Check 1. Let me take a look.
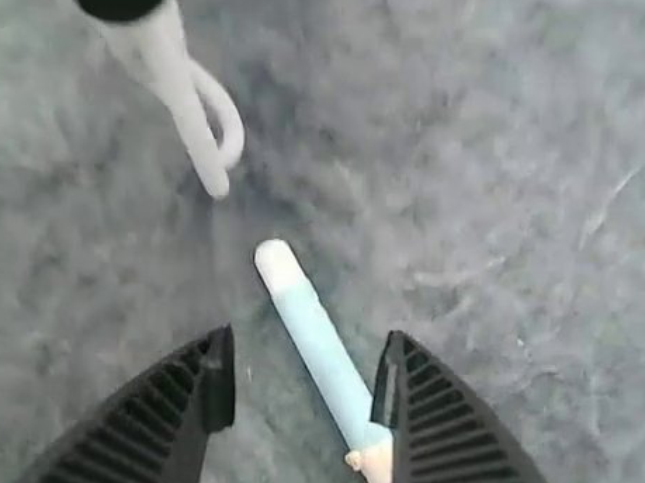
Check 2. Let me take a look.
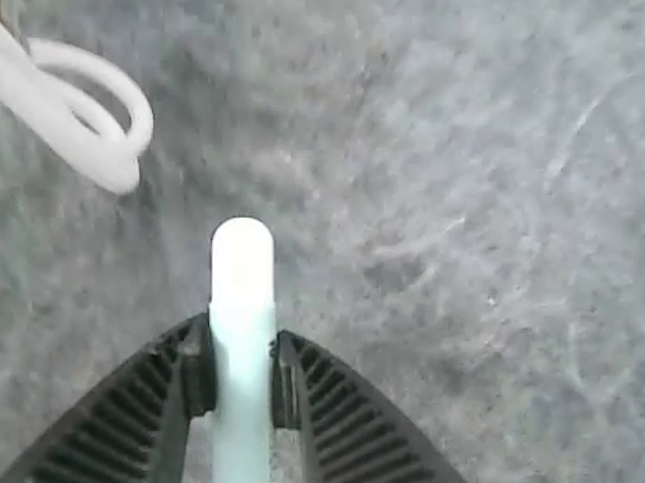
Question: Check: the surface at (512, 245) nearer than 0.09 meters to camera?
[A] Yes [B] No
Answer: B

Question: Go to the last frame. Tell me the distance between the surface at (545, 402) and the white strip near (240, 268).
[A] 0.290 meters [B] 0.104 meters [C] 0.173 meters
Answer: B

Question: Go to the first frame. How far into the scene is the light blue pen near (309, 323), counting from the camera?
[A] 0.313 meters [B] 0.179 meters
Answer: B

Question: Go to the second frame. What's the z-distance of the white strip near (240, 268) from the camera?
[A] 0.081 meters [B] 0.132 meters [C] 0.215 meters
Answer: B

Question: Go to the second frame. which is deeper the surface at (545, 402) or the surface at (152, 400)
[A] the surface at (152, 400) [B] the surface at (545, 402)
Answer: B

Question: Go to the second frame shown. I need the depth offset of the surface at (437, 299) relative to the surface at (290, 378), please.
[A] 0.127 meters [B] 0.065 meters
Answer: B

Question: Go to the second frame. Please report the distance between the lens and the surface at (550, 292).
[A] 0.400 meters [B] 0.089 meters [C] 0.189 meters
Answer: C

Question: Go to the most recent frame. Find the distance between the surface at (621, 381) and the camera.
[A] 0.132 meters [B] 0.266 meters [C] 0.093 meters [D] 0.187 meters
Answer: D

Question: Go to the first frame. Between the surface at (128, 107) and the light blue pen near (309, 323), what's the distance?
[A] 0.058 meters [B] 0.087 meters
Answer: B

